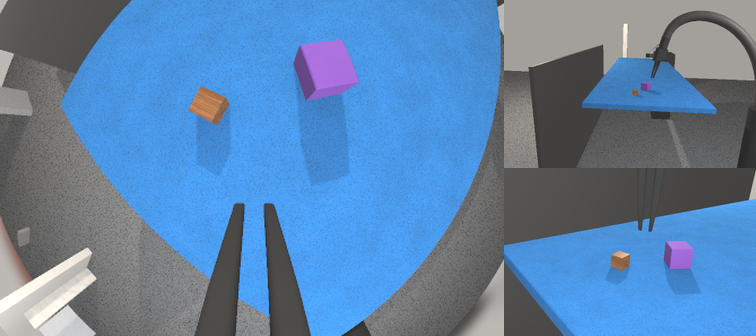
Next target the block at (209, 105): what gripper-frame move gets the fingertips there? A rough figure will do.
Move 5 centimeters left, 5 centimeters up and 10 centimeters forward.
